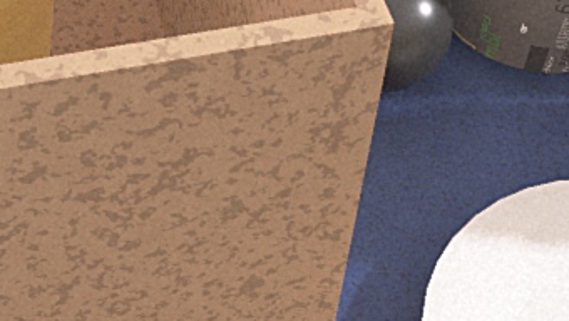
measured depth of the surface at (312, 318) (centimeters) ... 35.8
the surface at (360, 275) range from camera (centimeters) ... 48.6
the surface at (313, 132) distance to camera (centimeters) ... 28.8
distance from camera to the surface at (328, 273) (centimeters) ... 34.0
measured depth of the surface at (241, 56) (centimeters) ... 25.9
the surface at (504, 218) depth value (centimeters) ... 48.7
sensor-to-surface at (529, 69) distance (centimeters) ... 54.5
